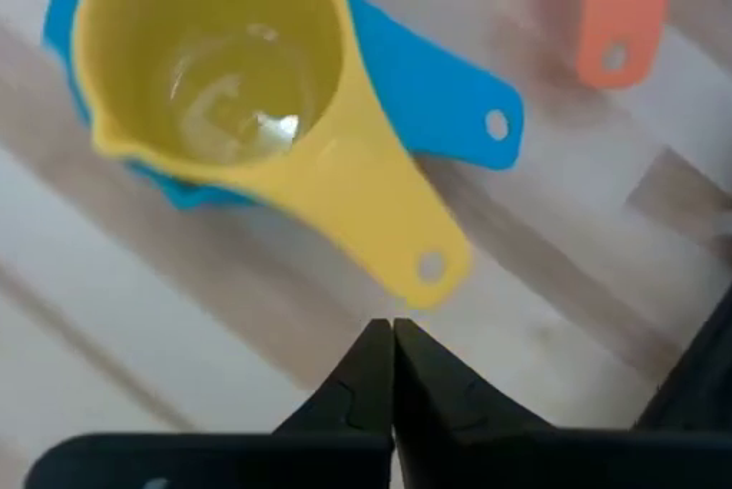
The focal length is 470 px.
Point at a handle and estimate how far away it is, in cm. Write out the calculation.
Location: (616, 38)
Edges: (579, 43), (658, 43)
Span in pixels = 658 − 579 = 79 px
Real span ≈ 3.0 cm
Depth = focal length × real span ÷ span in pixels = 470 × 3.0 ÷ 79 = 17.8 cm
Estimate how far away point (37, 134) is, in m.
0.188
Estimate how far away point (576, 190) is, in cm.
19.9
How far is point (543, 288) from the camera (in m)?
0.195
